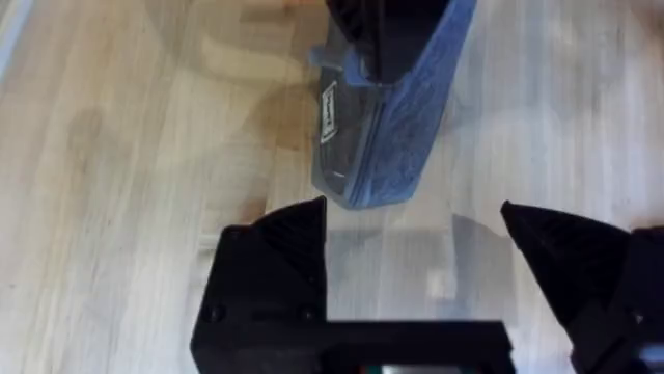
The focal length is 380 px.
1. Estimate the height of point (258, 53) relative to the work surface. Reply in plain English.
It's 0.0 inches up.
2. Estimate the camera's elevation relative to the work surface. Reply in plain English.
It's 11.4 inches up.
